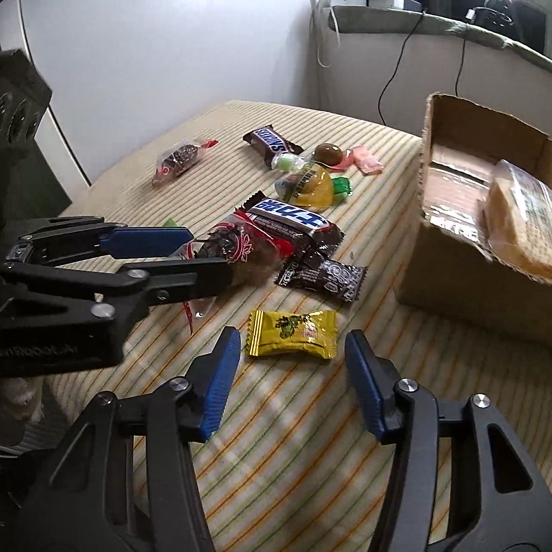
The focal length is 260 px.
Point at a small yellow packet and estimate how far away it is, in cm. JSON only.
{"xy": [272, 332], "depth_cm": 13.3}
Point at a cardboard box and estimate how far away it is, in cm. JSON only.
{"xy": [449, 277], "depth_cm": 10.7}
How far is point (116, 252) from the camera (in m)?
0.13
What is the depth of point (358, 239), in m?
0.18
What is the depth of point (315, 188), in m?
0.19
